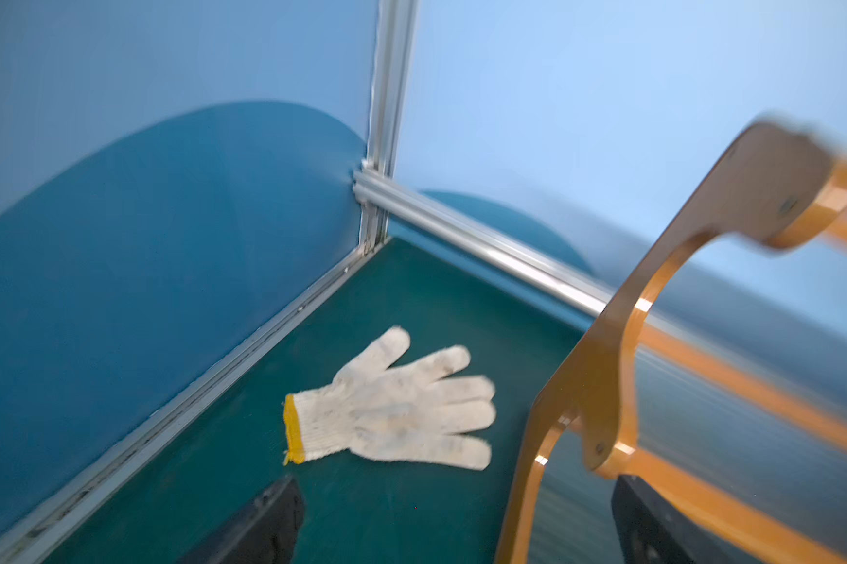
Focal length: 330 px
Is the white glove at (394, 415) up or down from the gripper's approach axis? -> down
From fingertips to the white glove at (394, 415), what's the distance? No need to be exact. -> 9 in
